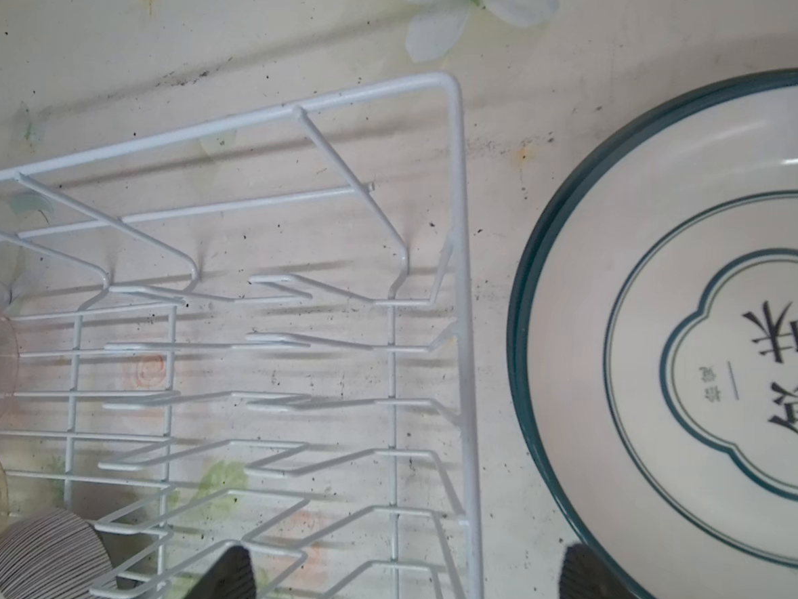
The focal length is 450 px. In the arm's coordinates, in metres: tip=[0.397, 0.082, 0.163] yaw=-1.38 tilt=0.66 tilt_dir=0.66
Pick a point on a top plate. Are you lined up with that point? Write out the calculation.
Top plate: at (788, 305)
Going straight down, the gripper lands at: (500, 446)
Error right in the picture ≈ 0.116 m
Error up in the picture ≈ 0.060 m
Picture right, in the arm's axes = (cos(yaw), sin(yaw)) = (cos(-1.38), sin(-1.38)) = (0.190, -0.982)
Picture up, in the arm's axes = (-sin(yaw), cos(yaw)) = (0.982, 0.190)
Move = error right × picture right + error up × picture up = 0.116 × (0.190, -0.982) + 0.060 × (0.982, 0.190) = (0.081, -0.103) m
Target = tip + move = (0.397, 0.082) + (0.081, -0.103) = (0.478, -0.021) m
Length of the move = √(0.081² + (-0.103)²) = 0.131 m
Lined up (within 0.02 m)? 0.131 ≥ 0.02, so no
